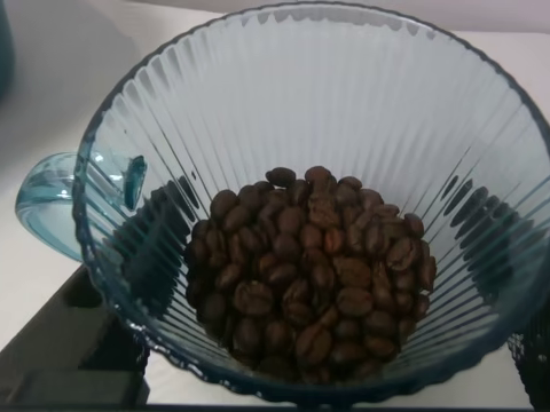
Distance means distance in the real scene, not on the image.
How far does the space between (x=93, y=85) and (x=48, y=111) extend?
3.0 cm

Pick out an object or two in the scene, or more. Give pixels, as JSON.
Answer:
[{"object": "beans", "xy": [315, 275]}, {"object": "cup", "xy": [320, 103]}]

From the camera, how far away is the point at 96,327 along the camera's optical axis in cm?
7.6

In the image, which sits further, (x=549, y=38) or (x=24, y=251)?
(x=549, y=38)

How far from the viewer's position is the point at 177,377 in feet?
0.477

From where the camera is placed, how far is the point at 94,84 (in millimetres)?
237

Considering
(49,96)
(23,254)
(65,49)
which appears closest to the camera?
(23,254)

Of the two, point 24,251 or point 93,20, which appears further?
point 93,20

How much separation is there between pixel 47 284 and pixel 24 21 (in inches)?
8.40

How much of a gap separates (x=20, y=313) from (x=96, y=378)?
12.5 cm

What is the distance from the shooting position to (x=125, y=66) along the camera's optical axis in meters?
0.244

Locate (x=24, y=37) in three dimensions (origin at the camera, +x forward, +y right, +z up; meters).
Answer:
(0.266, -0.172, 0.117)

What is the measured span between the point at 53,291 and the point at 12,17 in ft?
0.739

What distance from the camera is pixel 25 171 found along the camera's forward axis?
203 mm

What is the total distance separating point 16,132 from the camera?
21.9 cm

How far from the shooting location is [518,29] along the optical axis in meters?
0.243

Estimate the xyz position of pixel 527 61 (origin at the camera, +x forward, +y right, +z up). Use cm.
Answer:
(22.9, 16.3, 9.3)

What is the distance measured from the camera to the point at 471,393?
13.6 centimetres
